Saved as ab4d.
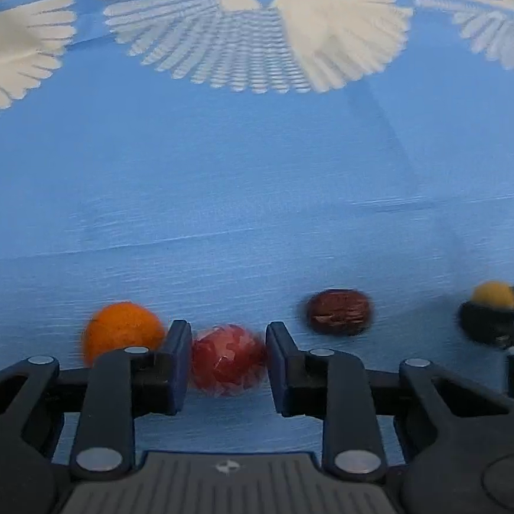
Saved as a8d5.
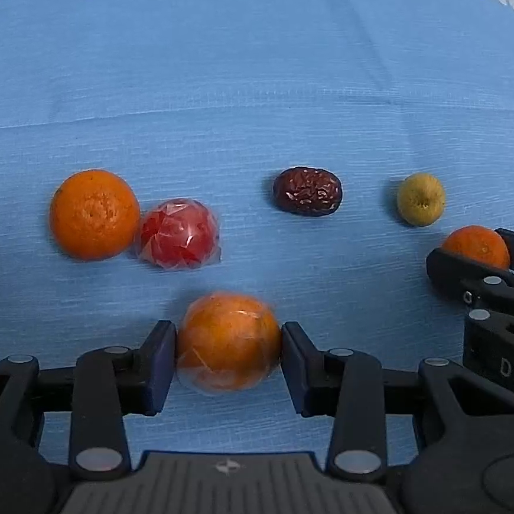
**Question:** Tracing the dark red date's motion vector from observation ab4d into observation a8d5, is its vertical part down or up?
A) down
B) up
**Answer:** B

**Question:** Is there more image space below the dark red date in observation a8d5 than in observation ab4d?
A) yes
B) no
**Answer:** A

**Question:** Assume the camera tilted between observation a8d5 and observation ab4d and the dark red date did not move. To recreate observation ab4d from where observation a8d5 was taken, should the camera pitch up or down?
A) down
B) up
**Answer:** B

